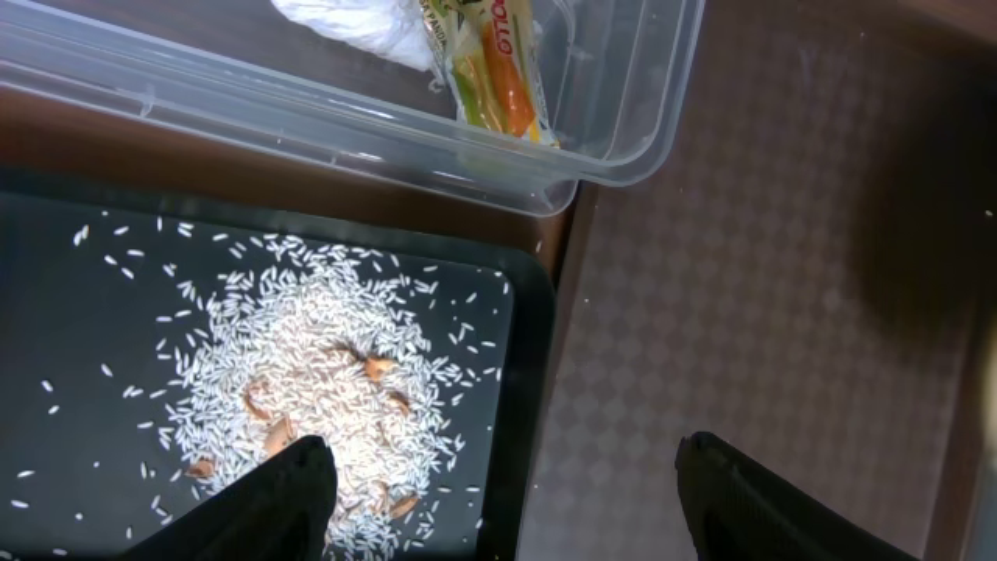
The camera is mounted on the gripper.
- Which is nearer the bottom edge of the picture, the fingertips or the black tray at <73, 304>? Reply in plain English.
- The fingertips are nearer the bottom of the picture than the black tray at <73, 304>.
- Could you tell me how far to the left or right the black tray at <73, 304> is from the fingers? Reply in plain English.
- The off-center distance of the black tray at <73, 304> from the gripper centerline is 18.9 centimetres left.
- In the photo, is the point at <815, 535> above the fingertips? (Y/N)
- N.
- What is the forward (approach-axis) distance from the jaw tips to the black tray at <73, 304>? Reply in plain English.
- Looking down the gripper's axis, the fingertips are behind the black tray at <73, 304> by 12.3 centimetres.
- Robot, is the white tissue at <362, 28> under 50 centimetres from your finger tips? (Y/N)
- Y
